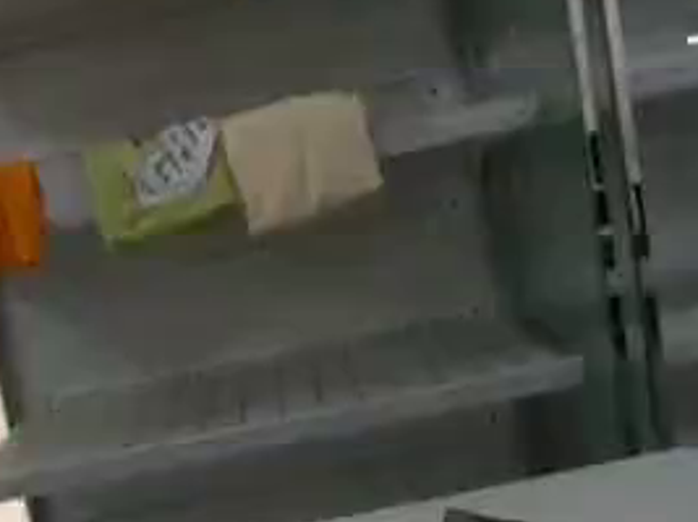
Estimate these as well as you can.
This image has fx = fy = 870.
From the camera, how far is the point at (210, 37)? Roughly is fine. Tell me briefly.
That's 155 centimeters.
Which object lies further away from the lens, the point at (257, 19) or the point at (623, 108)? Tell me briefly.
I think the point at (257, 19).
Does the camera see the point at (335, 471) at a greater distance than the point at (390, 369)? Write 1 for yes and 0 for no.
1
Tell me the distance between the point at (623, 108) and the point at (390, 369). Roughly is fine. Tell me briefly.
That's roughly 50 centimeters.
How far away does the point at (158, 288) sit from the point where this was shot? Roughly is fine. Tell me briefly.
Approximately 154 centimeters.
